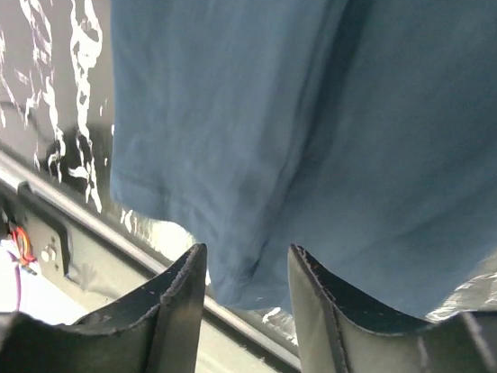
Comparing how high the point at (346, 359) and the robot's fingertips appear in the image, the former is lower.
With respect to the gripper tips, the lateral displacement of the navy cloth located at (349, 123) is 46 mm right.
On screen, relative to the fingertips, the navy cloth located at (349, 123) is higher.
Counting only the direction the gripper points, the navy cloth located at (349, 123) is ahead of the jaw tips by 47 mm.
